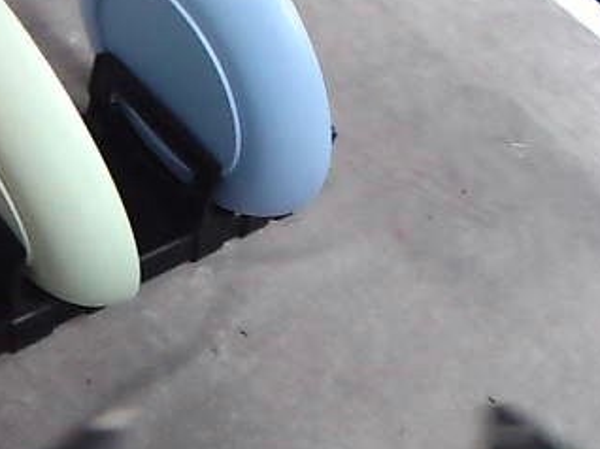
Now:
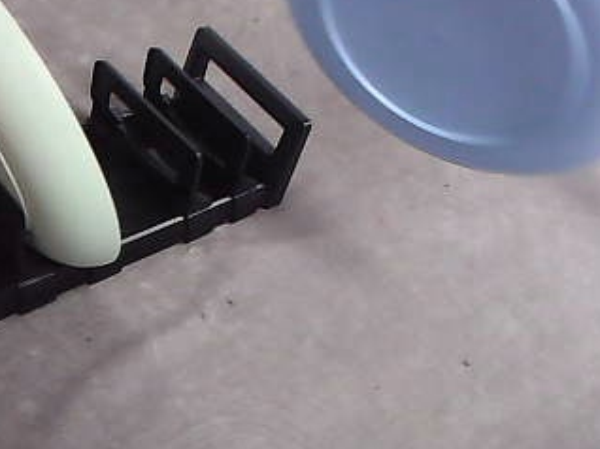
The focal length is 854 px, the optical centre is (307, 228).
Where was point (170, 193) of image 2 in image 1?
[178, 205]
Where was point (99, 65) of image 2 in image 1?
[101, 58]
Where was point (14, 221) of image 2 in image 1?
[12, 255]
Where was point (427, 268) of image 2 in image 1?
[448, 289]
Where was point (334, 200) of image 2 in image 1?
[349, 209]
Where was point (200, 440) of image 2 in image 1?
out of view
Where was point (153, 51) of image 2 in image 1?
hidden
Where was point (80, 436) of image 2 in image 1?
out of view
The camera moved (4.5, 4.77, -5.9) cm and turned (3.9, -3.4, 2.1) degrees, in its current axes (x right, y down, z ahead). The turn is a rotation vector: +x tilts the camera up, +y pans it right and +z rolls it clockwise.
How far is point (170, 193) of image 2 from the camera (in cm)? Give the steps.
Same point in image 1: (178, 205)
Lens distortion: small
With the camera's turn undone = (178, 205) rotated by (-3.9, 3.4, -2.1) degrees = (230, 267)
Parallax in y = 267 − 193 = 74 px
Pixels from centre = 267 − 228 = 39 px
Depth = (focal length × move down − pixels from centre × move ahead) / parallax = (854 × 4.77 − 39 × (-5.9)) / 74 = (4073.58 − (-230.1)) / 74 = 4303.68 / 74 = 58.2 cm
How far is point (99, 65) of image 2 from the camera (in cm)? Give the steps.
Same point in image 1: (101, 58)
Lens distortion: small
With the camera's turn undone = (101, 58) rotated by (-3.9, 3.4, -2.1) degrees = (151, 126)
Parallax in y = 126 − 65 = 61 px
Pixels from centre = 126 − 228 = -102 px
Depth = (focal length × move down − pixels from centre × move ahead) / parallax = (854 × 4.77 − (-102) × (-5.9)) / 61 = (4073.58 − 601.8) / 61 = 3471.78 / 61 = 56.9 cm
